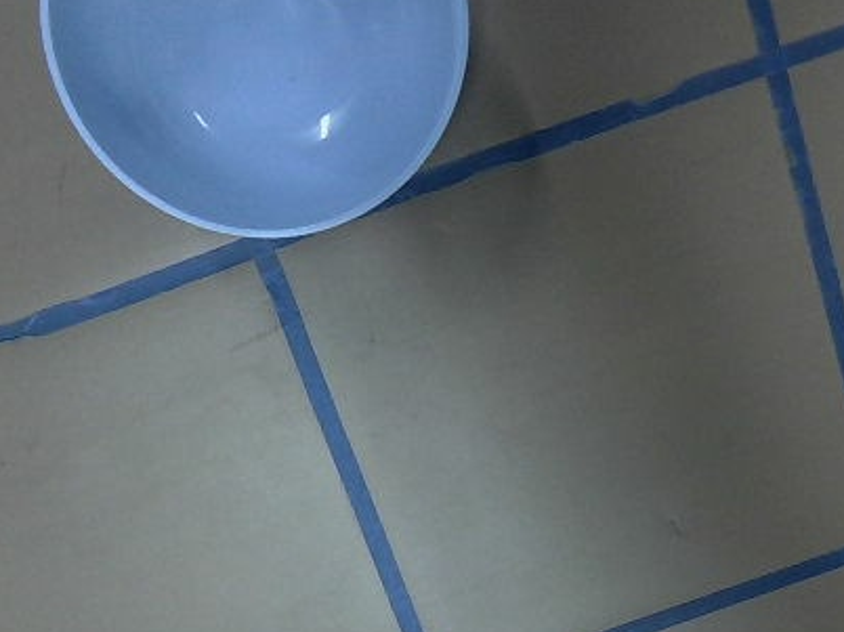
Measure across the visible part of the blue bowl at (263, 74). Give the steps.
Real span: about 14.4 cm
Edge pixels: (53, 79), (460, 79)
Span in the image = 460 - 53 = 407 px
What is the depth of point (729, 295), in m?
0.451
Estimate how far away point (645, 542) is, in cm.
47.7
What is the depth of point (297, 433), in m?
0.452
